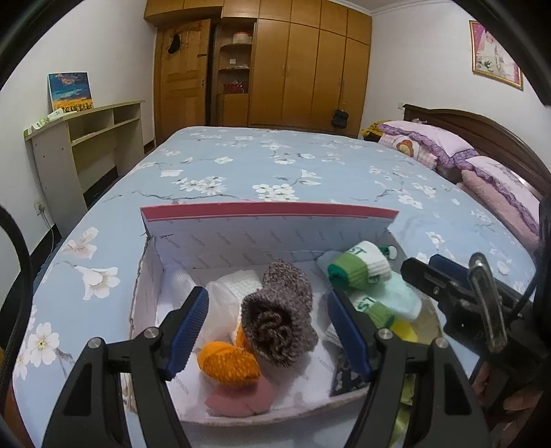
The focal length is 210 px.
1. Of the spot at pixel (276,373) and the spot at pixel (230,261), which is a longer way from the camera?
I think the spot at pixel (230,261).
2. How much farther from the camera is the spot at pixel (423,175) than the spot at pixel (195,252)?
by 56.5 centimeters
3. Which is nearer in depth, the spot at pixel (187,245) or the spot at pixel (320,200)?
The closer one is the spot at pixel (187,245).
